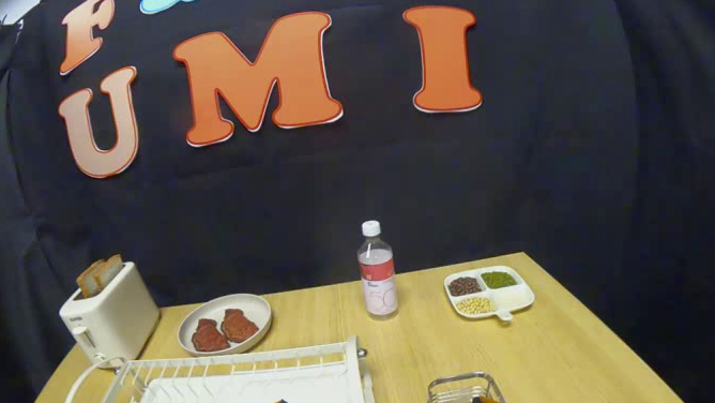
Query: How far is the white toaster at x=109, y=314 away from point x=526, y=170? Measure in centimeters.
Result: 93.2
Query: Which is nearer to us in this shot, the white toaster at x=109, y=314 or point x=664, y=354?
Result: white toaster at x=109, y=314
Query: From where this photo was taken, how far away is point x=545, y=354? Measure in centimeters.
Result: 40.9
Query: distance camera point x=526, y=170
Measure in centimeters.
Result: 75.1
